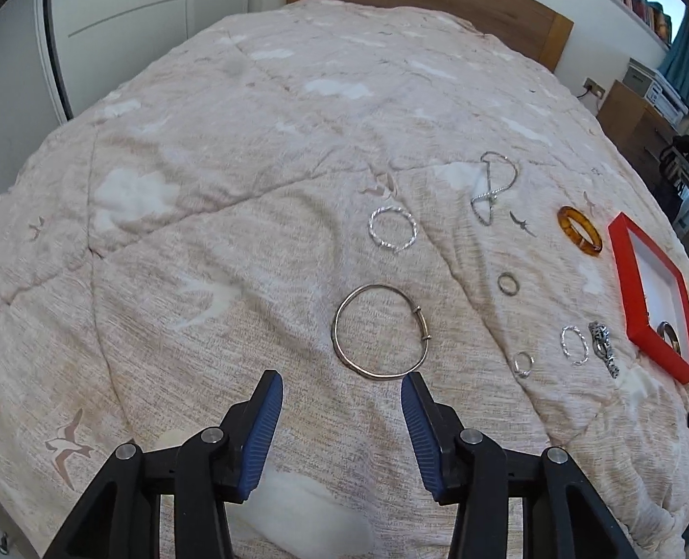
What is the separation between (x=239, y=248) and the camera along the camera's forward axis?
0.210 meters

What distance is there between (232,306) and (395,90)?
1.422ft

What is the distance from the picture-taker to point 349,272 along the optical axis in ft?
0.714

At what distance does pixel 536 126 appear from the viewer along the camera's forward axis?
1.682ft

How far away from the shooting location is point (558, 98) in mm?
784

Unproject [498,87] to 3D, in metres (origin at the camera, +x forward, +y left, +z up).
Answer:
(0.648, -0.435, 0.557)

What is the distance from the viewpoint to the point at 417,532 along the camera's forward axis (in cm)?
12.6

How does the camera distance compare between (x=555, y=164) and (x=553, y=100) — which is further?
(x=553, y=100)

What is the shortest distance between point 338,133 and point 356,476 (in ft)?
1.053

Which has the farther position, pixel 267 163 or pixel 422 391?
pixel 267 163

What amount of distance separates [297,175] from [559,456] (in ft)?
0.848

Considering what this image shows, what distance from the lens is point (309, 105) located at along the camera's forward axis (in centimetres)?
34.9

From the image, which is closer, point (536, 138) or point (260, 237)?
point (260, 237)

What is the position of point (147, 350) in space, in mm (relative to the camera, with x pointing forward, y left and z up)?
(162, 129, -44)

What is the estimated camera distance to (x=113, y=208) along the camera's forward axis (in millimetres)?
214

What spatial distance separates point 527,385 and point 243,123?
1.223 feet

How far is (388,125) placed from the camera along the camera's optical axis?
337 millimetres

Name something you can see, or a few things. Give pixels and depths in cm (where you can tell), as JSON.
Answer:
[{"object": "large silver bangle", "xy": [337, 323]}, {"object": "beige quilt", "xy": [189, 261], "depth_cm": 19.9}]
